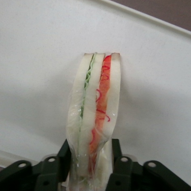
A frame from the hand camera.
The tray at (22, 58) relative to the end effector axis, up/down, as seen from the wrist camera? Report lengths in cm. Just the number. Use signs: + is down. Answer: -9.4
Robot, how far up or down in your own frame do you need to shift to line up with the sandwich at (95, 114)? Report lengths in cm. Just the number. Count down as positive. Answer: -3.9
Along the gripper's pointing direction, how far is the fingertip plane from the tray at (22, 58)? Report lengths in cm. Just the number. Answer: 5.9
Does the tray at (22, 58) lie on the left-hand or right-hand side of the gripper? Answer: left
